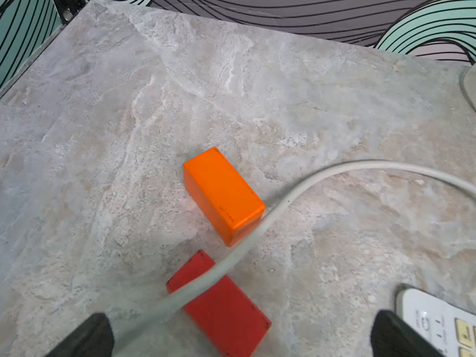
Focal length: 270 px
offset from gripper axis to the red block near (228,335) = 0 inches left; 2 inches down
